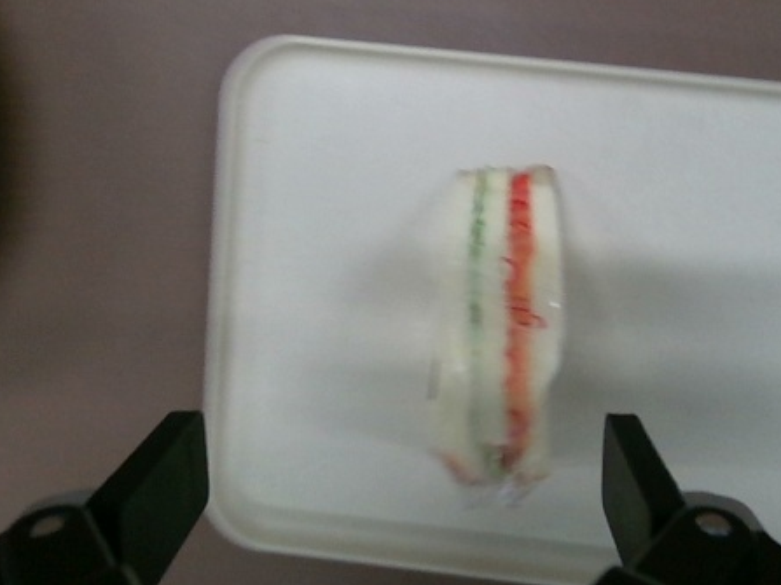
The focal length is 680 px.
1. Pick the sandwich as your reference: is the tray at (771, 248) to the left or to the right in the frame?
right
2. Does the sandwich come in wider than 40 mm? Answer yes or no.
yes
